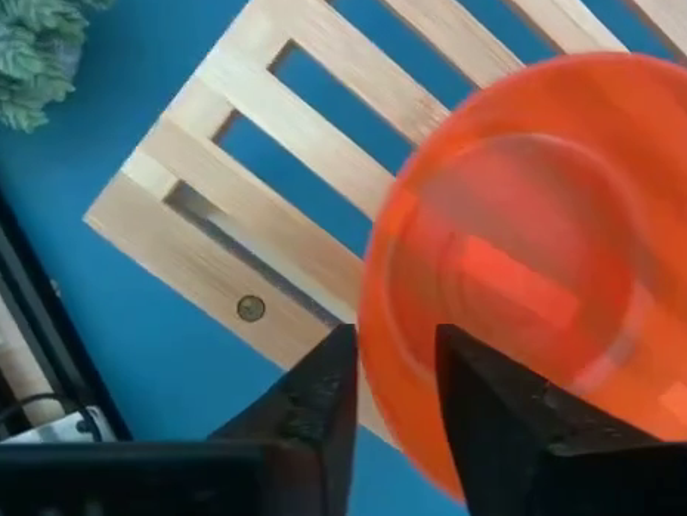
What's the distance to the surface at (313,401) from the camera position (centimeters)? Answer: About 6.9 centimeters.
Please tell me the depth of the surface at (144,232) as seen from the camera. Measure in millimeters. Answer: About 145 millimeters.
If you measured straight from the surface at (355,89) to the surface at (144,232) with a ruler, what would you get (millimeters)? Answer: About 77 millimeters.
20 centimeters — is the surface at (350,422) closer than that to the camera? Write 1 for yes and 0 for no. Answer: 1
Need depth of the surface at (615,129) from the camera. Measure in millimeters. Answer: About 124 millimeters.
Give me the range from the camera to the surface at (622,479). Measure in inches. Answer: About 1.7 inches.
